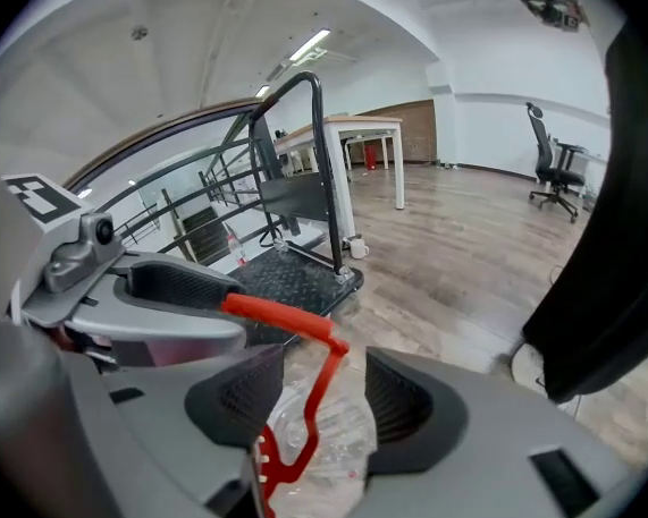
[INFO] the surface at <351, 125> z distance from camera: 79.0 centimetres.
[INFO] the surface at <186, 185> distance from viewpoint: 499.7 centimetres.
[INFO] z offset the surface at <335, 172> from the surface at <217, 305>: 74.7 centimetres.
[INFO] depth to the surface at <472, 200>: 135.0 centimetres.
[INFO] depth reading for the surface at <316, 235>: 119.5 centimetres.
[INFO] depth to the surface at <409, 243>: 99.4 centimetres.
